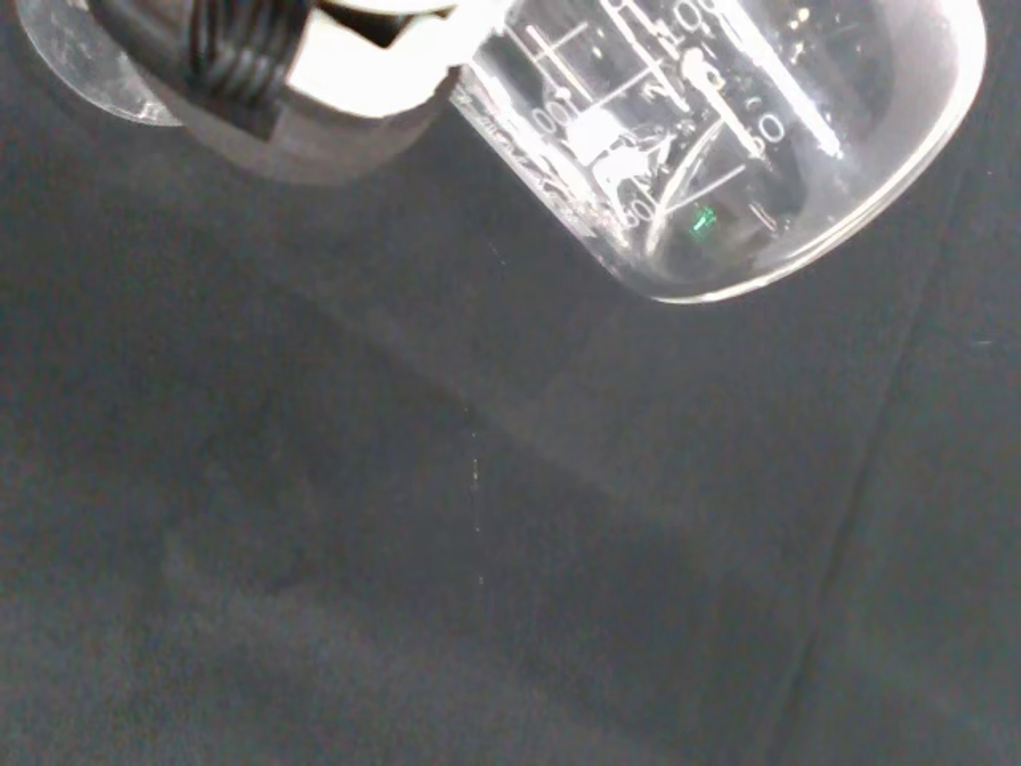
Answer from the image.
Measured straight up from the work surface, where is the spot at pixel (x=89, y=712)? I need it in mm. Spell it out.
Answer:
Zero millimetres.
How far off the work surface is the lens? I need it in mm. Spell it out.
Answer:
Two hundred fifty-four millimetres.
